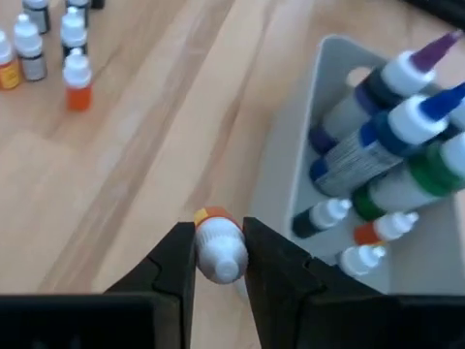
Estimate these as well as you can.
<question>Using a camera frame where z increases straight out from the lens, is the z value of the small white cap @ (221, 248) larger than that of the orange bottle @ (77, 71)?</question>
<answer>no</answer>
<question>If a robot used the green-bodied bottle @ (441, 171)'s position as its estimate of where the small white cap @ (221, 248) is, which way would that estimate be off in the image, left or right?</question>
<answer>right</answer>
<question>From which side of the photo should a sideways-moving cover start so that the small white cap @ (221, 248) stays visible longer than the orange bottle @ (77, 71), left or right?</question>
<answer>left</answer>
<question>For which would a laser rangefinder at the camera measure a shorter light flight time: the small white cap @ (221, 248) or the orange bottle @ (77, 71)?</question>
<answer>the small white cap</answer>
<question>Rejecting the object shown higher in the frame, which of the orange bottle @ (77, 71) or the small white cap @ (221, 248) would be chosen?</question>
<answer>the small white cap</answer>
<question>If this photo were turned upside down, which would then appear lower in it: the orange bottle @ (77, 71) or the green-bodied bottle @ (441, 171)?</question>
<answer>the orange bottle</answer>
